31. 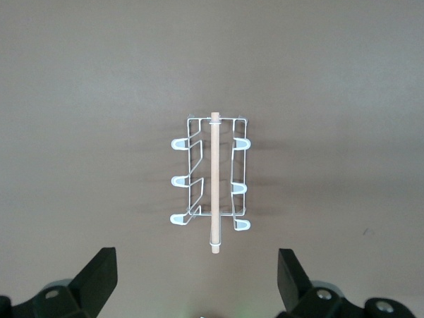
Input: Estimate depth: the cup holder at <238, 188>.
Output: Roughly 48.3cm.
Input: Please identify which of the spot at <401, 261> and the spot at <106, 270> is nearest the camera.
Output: The spot at <106, 270>.
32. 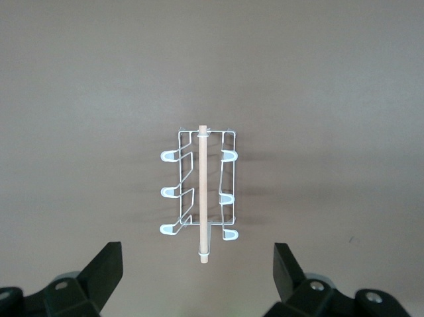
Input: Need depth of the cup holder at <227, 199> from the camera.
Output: Roughly 46.6cm.
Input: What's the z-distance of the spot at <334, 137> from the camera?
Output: Roughly 60.5cm.
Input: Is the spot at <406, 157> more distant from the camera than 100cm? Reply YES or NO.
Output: NO.
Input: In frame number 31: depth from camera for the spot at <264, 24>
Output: Roughly 58.5cm.
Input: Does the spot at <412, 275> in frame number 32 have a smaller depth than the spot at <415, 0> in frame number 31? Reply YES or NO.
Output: NO.
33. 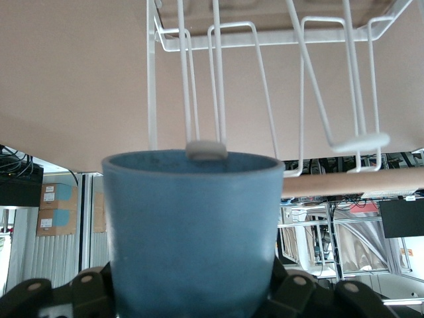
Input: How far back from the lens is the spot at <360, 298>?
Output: Roughly 9.6cm.
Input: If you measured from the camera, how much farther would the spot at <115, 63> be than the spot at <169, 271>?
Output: Roughly 21.6cm.
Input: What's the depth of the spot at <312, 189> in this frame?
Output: Roughly 16.1cm.
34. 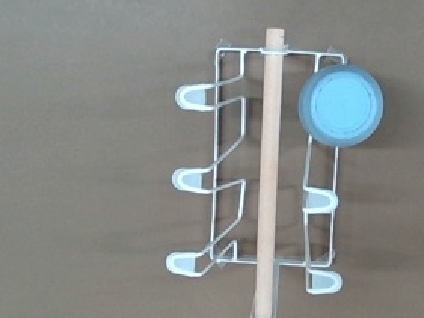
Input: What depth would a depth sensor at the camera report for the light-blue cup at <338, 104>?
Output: Roughly 44.6cm.
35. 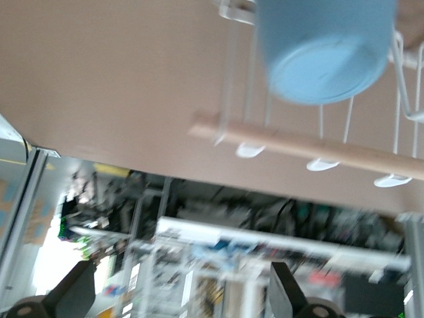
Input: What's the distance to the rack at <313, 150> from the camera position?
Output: Roughly 19.0cm.
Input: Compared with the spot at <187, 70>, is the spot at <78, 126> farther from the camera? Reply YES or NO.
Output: YES.
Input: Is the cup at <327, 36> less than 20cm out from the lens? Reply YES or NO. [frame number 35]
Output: YES.
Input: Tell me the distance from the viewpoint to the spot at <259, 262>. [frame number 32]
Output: Roughly 65.2cm.
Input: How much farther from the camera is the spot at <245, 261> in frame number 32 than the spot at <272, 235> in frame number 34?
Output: 19.3cm.
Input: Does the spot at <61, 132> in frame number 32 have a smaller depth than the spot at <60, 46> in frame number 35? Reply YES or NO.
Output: NO.
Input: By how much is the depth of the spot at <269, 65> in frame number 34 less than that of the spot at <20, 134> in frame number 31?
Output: 21.4cm.
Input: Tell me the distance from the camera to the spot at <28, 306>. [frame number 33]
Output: Roughly 9.3cm.
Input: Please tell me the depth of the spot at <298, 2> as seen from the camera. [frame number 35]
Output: Roughly 12.7cm.
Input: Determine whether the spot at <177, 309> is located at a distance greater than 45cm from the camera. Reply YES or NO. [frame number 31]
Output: YES.
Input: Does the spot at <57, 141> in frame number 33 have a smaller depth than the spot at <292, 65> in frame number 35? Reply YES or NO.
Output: NO.
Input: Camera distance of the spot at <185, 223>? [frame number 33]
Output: Roughly 8.5cm.
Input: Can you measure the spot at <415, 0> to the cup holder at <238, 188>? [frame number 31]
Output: Roughly 54.0cm.
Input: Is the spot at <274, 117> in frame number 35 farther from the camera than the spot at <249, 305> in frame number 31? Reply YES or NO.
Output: NO.
